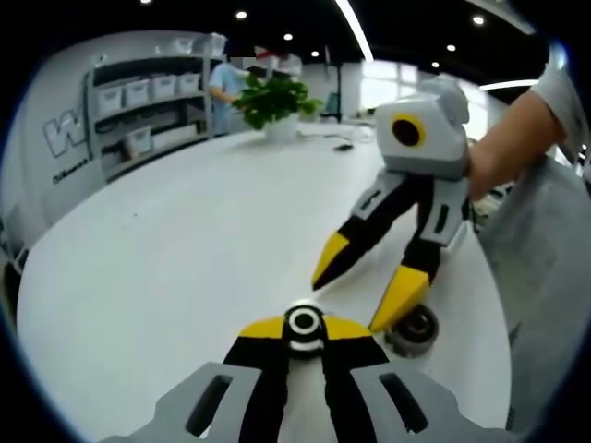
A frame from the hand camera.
Q: Would you say the spot at 237,104 or the spot at 371,96 is farther from the camera?
1: the spot at 371,96
2: the spot at 237,104
A: 1
Q: Would you say the spot at 182,109 or the spot at 235,257 is farther from the camera?
1: the spot at 182,109
2: the spot at 235,257
A: 1
Q: Would you say the spot at 180,106 or the spot at 446,274 is farther from the camera?
1: the spot at 180,106
2: the spot at 446,274
A: 1
